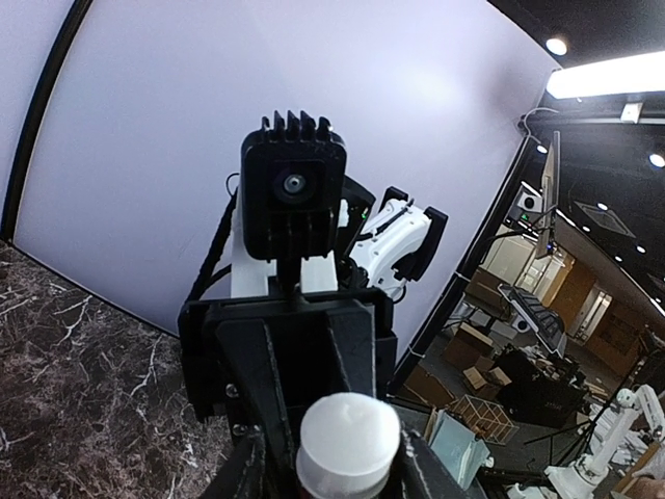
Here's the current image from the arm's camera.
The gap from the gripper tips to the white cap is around 3.1 cm.
